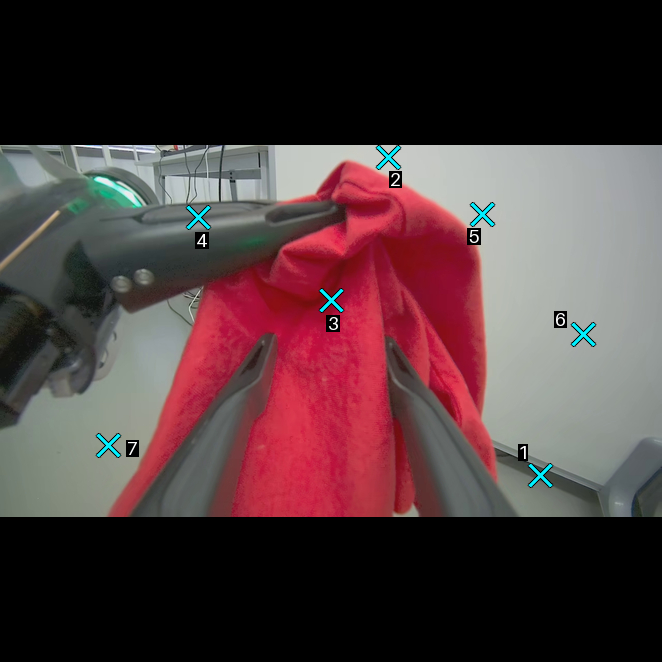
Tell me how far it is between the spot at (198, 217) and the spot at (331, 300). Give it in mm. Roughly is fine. about 54 mm
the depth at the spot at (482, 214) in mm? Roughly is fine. about 478 mm
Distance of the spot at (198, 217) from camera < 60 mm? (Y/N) N
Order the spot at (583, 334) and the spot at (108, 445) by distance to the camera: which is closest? the spot at (583, 334)
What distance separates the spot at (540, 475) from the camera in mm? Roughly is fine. about 634 mm
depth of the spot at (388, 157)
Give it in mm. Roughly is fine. about 535 mm
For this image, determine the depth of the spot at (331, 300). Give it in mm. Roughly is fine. about 103 mm
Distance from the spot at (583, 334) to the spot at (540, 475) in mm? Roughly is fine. about 424 mm
